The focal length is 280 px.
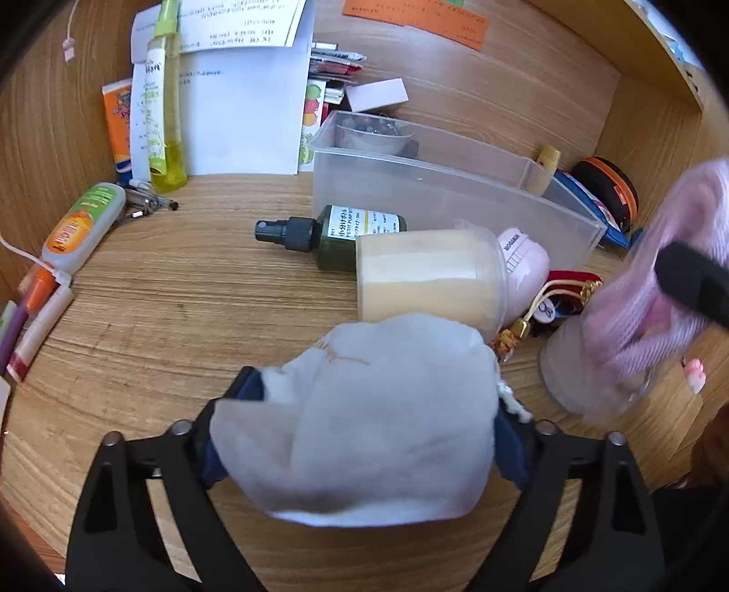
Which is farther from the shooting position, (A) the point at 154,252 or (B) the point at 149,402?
(A) the point at 154,252

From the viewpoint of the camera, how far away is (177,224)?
0.644 ft

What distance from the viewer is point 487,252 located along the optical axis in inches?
4.55

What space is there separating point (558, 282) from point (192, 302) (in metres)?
0.234

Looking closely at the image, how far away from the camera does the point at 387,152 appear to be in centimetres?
30.3

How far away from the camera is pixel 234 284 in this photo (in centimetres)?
16.3

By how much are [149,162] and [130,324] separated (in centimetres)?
20.0

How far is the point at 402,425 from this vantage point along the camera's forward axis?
7.6 centimetres

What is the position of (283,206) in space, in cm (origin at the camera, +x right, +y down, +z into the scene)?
(-7.3, -7.9, 23.7)

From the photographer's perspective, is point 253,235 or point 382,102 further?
point 382,102

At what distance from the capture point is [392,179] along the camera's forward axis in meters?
0.169

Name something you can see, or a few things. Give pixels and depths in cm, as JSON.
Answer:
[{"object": "dark green spray bottle", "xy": [328, 232], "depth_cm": 15.6}, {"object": "wooden desk", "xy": [160, 291], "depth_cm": 14.6}, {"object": "white cloth pouch", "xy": [365, 419], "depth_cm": 7.7}]

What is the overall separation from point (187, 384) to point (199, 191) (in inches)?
8.45

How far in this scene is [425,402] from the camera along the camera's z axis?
0.081m

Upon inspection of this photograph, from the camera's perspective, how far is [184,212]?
20.9cm

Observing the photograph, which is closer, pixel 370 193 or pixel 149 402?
pixel 149 402

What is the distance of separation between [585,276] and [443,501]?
0.179 metres

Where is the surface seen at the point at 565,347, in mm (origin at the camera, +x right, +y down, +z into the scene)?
(123, 33, 137)
